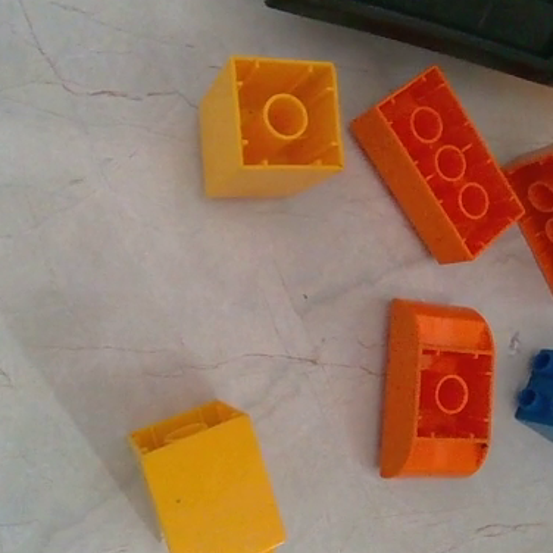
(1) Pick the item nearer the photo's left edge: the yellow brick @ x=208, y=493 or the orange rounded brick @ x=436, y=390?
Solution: the yellow brick
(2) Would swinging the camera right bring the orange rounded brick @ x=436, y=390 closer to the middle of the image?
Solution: yes
